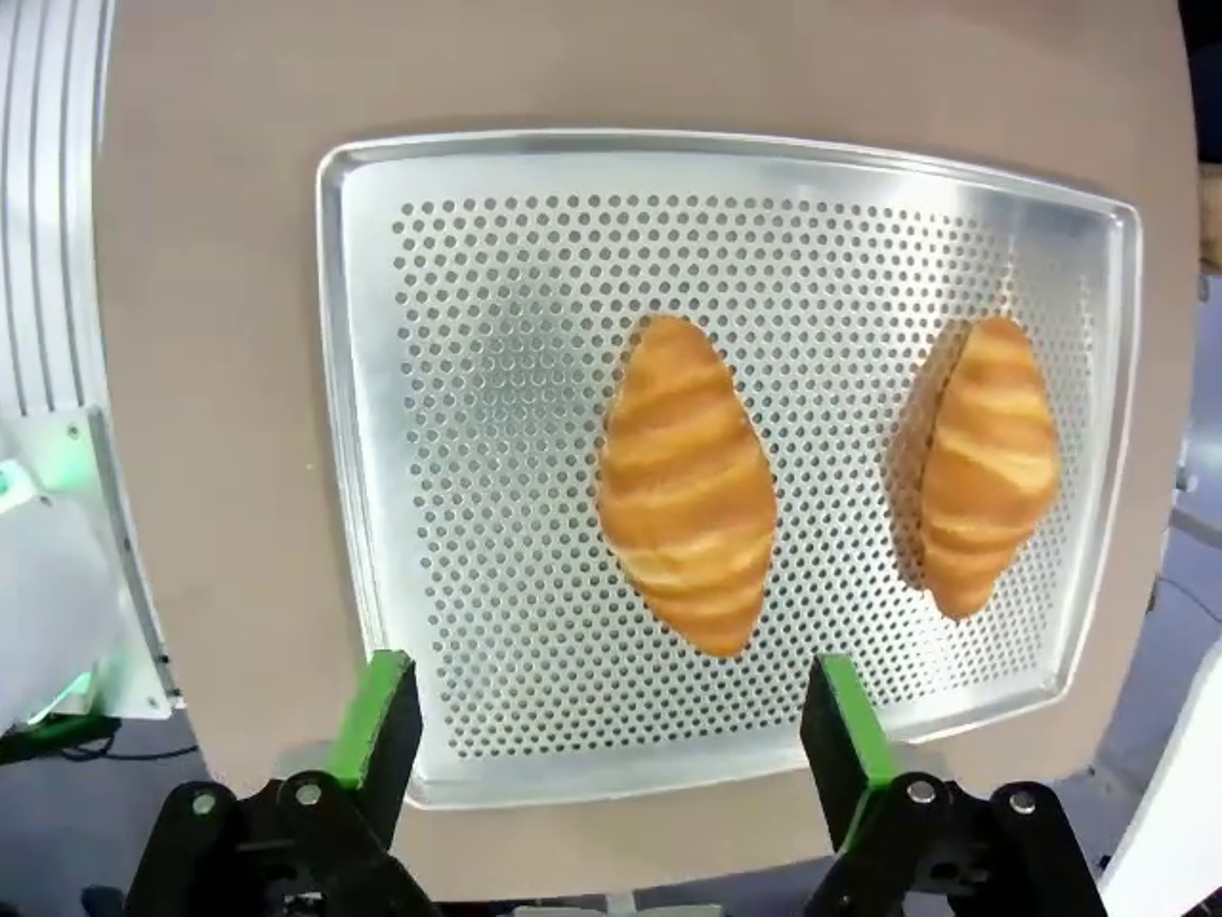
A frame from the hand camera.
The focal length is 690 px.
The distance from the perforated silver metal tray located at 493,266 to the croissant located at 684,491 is 5 in.
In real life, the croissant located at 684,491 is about 5 in long.
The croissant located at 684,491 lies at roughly 10 in from the camera.
